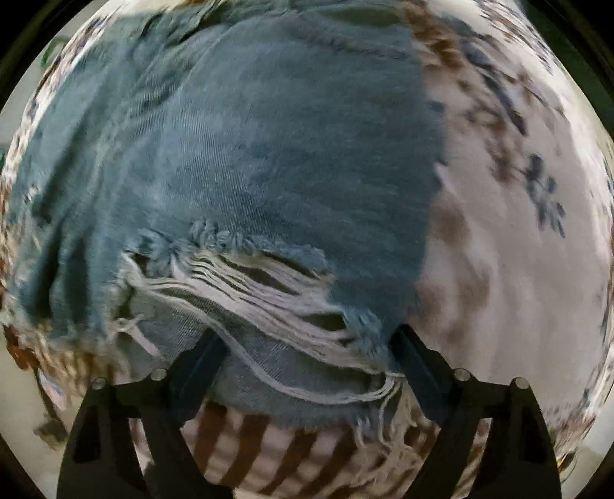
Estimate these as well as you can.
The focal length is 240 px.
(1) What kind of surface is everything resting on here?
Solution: patterned floral fabric, like bedding
(2) What's the camera depth reading for the shorts near [238, 161]? Roughly is fine.
Solution: 99 mm
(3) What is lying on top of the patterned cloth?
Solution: a frayed blue denim garment
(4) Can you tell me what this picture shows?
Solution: A close view of a ripped blue denim garment with loose white threads, spread on floral-patterned fabric, with two black gripper fingers reaching in from the bottom.
